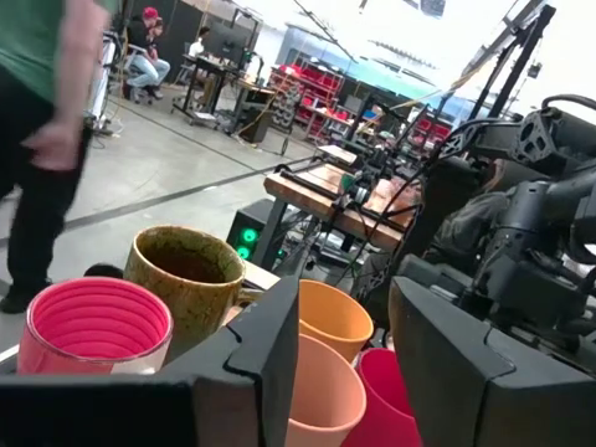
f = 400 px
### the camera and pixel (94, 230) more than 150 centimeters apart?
yes

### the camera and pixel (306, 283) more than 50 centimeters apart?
no

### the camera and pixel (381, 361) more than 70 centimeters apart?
no

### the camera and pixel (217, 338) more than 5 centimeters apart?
yes

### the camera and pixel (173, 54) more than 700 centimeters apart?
no

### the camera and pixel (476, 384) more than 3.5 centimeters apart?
yes

